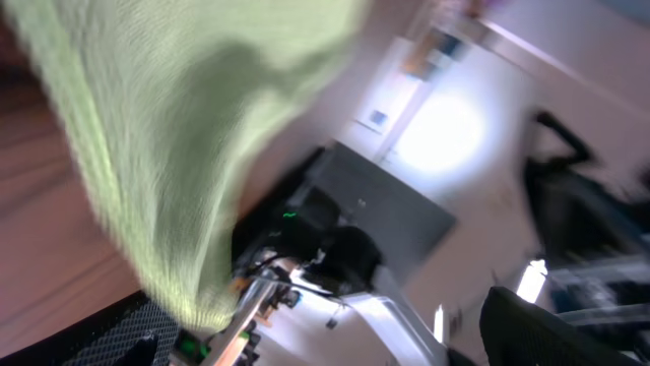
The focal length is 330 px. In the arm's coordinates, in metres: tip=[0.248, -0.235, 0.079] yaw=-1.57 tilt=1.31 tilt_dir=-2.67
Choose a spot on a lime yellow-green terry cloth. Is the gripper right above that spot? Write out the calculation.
Lime yellow-green terry cloth: at (179, 77)
Spot straight below the gripper: (69, 145)
Error right in the image ≈ 0.037 m
Error up in the image ≈ -0.026 m, after correcting for the viewing angle (in raw pixels, the point is above the landing spot)
Image right, in the arm's axes = (cos(yaw), sin(yaw)) = (cos(-1.57), sin(-1.57)) = (0.001, -1.000)
Image up, in the arm's axes = (-sin(yaw), cos(yaw)) = (1.000, 0.001)
Move = error right · image right + error up · image up = 0.037 · (0.001, -1.000) + (-0.026) · (1.000, 0.001) = (-0.026, -0.037) m
Goal = tip + move = (0.248, -0.235) + (-0.026, -0.037) = (0.222, -0.272) m
Distance to move = √((-0.026)² + (-0.037)²) = 0.045 m
Lined up (within 0.02 m)? 0.045 ≥ 0.02, so no
